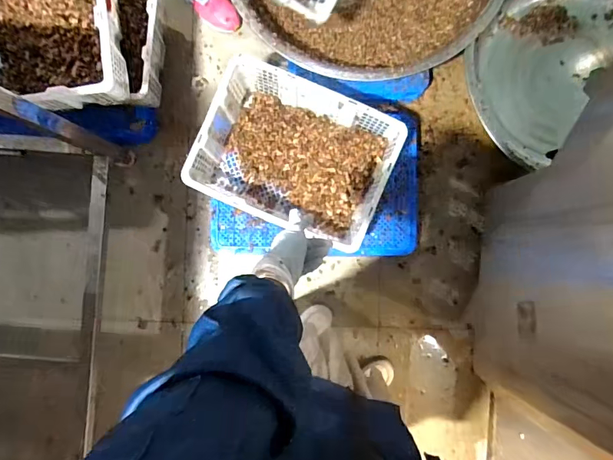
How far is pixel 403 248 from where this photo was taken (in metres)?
1.198

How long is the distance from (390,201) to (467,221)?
0.268m

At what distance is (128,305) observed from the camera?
1276mm

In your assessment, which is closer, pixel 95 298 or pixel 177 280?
pixel 95 298

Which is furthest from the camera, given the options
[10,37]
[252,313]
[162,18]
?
[162,18]

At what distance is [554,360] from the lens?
80.3cm

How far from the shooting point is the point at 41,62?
1.015 metres

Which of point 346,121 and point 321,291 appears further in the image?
point 321,291

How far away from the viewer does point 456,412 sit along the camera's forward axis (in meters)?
1.288

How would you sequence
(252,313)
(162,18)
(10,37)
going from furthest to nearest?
1. (162,18)
2. (10,37)
3. (252,313)

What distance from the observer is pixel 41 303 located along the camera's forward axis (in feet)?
4.277

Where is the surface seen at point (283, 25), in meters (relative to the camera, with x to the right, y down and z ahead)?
(-0.061, -0.549, 1.151)

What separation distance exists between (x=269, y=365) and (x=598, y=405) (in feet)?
2.027

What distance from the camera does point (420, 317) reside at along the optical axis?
130.3cm

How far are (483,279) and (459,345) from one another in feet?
0.929

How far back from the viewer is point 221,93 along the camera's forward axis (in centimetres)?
106.0

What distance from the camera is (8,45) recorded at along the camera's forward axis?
1.017 metres

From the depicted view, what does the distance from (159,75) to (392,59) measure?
2.165ft

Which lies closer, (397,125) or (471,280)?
(397,125)

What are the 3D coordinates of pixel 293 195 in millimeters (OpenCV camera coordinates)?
(-37, -95, 1192)

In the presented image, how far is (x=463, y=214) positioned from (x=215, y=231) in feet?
2.423

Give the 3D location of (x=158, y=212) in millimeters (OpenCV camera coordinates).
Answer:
(-448, -52, 1298)

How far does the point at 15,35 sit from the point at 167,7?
39.5cm
